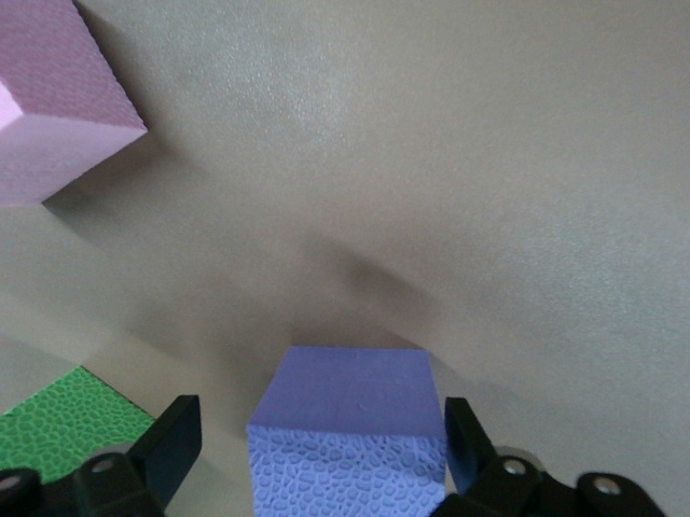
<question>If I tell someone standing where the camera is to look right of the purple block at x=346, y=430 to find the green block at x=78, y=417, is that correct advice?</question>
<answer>no</answer>
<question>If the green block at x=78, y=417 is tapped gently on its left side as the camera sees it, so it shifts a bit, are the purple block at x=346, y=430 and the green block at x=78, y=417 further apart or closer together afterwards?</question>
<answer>closer together</answer>
